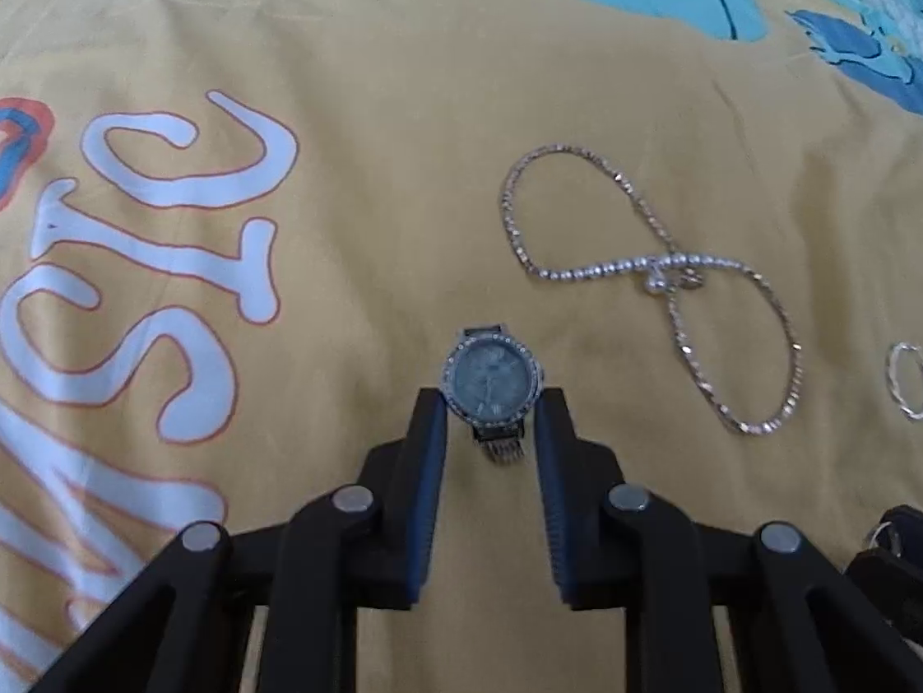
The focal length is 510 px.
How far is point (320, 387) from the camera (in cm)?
14.0
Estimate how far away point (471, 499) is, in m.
0.130
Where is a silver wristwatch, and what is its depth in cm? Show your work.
Location: (493, 380)
Opposite edges: (461, 418), (534, 358)
Size in the image = √((534 - 461)² + (418 - 358)²) = 94 px
Actual size ≈ 2.3 cm
Depth = focal length × actual size / size in the image = 510 × 2.3 / 94 = 12.5 cm
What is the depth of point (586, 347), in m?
0.160
